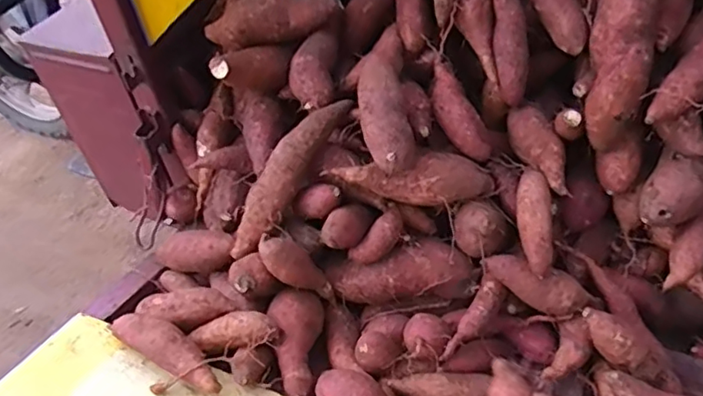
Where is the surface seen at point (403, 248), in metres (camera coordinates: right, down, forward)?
(0.063, 0.061, 0.698)

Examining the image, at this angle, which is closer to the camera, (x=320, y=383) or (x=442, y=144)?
(x=320, y=383)

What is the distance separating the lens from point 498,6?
0.690 meters

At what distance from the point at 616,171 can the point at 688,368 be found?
256 millimetres

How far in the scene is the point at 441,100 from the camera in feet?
2.273

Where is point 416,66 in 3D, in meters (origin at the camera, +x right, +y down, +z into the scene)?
(0.081, -0.161, 0.727)

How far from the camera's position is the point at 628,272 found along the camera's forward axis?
700mm

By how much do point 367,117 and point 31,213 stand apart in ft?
5.506

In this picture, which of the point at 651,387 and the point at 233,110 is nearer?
the point at 651,387

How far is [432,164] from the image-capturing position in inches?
26.64

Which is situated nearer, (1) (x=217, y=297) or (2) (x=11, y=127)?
(1) (x=217, y=297)

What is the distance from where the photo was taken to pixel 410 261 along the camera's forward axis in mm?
696

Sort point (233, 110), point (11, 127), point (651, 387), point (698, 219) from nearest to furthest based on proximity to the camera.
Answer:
point (651, 387), point (698, 219), point (233, 110), point (11, 127)

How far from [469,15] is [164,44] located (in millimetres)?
391

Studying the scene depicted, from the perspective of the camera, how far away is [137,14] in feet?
2.357

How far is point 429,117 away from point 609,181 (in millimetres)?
223

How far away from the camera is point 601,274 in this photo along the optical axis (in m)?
0.686

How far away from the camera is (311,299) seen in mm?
701

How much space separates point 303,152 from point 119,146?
407 mm

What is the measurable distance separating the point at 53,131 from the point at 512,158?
6.100ft

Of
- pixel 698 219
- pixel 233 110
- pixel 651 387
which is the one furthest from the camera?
pixel 233 110

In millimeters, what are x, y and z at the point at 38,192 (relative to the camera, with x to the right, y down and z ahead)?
(-1044, -15, 1981)

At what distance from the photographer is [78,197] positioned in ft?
6.230
